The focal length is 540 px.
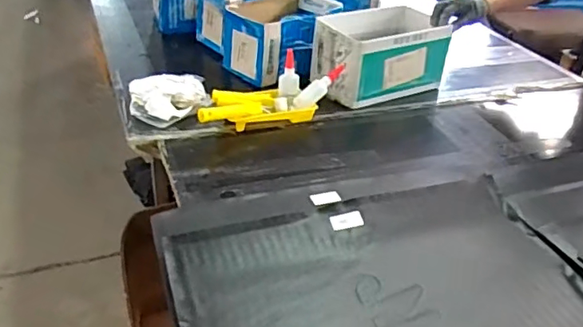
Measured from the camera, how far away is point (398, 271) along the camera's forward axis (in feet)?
2.622

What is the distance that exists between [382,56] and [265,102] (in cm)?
28.1

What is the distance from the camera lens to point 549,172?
108.5 centimetres

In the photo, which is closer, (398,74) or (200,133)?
(200,133)

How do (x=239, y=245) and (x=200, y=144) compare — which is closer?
(x=239, y=245)

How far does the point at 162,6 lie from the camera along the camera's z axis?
153.3 cm

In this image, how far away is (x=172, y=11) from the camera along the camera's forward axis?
5.033 feet

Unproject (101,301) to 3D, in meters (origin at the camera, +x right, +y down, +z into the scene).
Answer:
(-0.630, 0.458, 1.798)

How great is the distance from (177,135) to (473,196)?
0.570m

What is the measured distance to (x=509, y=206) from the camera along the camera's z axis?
94.0 cm

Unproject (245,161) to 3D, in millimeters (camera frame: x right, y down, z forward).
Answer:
(-86, -4, 1022)

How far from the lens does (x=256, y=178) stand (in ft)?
3.189

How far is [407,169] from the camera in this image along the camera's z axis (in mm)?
1079

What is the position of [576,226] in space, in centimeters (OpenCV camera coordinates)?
(48.2, 10.6, 92.0)

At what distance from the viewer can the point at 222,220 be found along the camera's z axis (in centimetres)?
85.0

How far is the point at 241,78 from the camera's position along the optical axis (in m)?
1.359

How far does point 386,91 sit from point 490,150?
0.266 meters

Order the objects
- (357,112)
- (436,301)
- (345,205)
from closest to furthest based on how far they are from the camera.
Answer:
(436,301) < (345,205) < (357,112)

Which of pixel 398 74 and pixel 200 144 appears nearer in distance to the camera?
pixel 200 144

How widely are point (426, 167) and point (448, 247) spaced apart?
28.5 cm

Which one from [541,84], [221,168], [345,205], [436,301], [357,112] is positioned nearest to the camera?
[436,301]

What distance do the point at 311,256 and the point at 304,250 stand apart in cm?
1.4

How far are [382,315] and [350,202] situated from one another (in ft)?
0.683
